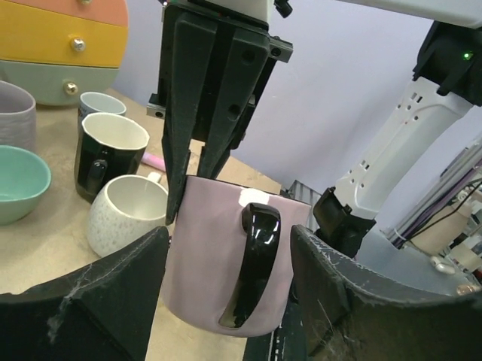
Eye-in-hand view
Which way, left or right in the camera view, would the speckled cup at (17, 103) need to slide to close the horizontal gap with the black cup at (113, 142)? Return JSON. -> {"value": "right"}
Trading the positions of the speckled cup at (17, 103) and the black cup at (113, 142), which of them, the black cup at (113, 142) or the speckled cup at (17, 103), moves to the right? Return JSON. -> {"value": "the speckled cup"}
